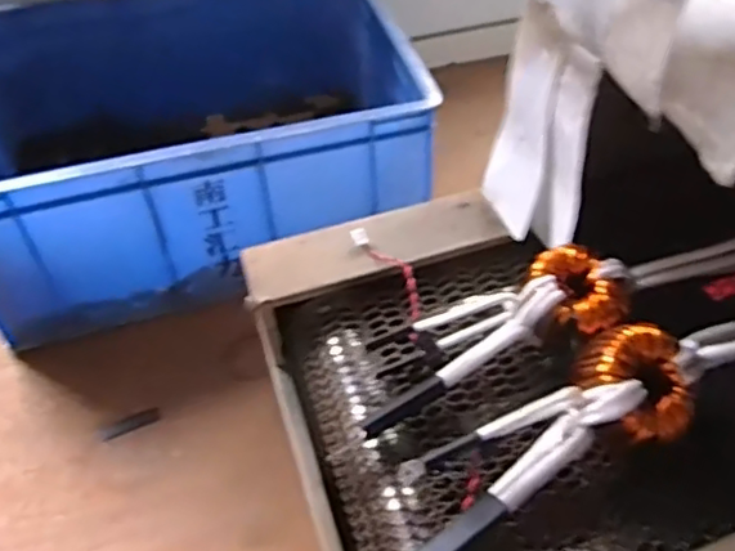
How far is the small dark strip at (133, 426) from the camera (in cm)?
80.1
